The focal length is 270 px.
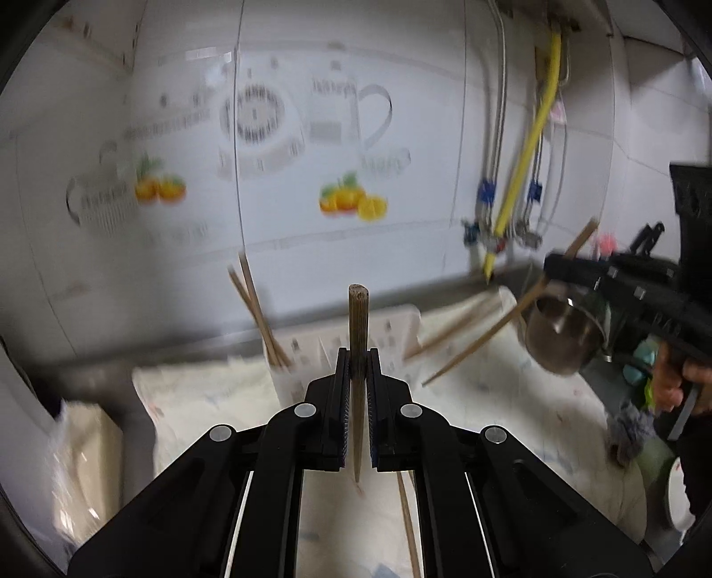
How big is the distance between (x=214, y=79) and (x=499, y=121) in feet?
1.30

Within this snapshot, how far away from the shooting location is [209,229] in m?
0.28

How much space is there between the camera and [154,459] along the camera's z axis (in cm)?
25.3

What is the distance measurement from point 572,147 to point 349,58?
0.51 metres

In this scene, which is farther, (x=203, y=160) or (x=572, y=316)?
(x=572, y=316)

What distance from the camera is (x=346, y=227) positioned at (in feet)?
1.19

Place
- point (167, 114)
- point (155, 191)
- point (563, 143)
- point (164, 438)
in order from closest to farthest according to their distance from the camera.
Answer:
1. point (167, 114)
2. point (155, 191)
3. point (164, 438)
4. point (563, 143)

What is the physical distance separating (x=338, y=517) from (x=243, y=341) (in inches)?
10.13

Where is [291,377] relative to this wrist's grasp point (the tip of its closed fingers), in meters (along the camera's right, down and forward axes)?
(-0.069, 0.058, 0.134)

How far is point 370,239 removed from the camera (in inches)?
15.29

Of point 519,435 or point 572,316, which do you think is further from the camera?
point 572,316

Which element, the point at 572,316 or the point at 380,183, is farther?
the point at 572,316

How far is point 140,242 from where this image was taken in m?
0.24

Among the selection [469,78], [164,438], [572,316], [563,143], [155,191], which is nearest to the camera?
[155,191]

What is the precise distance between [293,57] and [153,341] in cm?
41.0

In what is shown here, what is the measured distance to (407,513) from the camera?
23.6cm

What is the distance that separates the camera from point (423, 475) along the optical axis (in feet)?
0.19

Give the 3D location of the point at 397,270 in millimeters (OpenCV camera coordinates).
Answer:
(61, -26, 439)

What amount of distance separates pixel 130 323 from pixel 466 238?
0.56 m

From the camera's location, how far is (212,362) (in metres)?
0.32

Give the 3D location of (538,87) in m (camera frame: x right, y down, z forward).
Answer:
(0.374, -0.416, 0.360)

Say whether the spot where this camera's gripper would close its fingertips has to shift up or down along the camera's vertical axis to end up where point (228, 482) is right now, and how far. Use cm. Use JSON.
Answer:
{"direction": "down", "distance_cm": 1.6}

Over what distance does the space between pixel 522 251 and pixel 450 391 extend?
406mm

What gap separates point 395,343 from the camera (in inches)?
14.89

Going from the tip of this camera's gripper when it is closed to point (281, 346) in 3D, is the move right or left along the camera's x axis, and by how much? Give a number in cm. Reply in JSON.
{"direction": "left", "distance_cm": 9.0}

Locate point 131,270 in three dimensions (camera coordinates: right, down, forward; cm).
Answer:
(-28.1, -2.1, 25.2)

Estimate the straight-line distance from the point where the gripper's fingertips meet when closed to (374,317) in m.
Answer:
0.21
